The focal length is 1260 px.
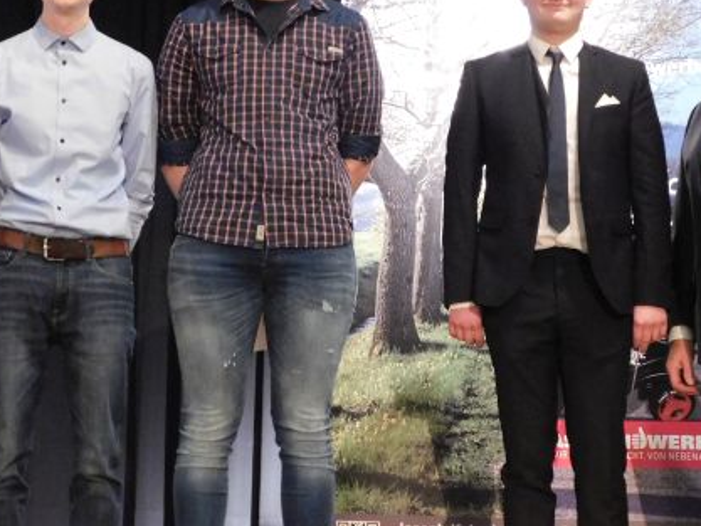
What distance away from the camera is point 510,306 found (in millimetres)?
2757

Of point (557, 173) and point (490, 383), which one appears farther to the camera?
point (490, 383)

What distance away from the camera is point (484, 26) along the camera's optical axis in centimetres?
360

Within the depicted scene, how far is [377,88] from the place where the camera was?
9.41 ft

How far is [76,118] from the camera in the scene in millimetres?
2765

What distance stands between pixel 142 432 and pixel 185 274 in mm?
2426

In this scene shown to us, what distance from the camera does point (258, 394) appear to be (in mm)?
4915

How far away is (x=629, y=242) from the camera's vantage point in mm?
2730

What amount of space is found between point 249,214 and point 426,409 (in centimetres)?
110

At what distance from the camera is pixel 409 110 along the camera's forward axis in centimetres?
363

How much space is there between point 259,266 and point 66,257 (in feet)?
1.36

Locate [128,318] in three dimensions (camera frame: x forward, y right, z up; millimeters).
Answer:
(2775, -490, -122)

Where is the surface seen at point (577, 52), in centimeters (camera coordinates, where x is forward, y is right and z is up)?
(285, 52, 48)

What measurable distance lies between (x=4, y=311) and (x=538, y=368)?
1.16 meters

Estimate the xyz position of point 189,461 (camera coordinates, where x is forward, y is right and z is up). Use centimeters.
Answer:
(271, -35, -43)

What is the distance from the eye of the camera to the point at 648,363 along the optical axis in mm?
3393

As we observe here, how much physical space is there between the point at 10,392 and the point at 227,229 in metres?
0.58

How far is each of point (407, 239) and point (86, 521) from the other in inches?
53.0

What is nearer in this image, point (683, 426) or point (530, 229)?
point (530, 229)

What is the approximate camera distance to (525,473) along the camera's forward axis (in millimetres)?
2760

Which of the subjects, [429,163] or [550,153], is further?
[429,163]
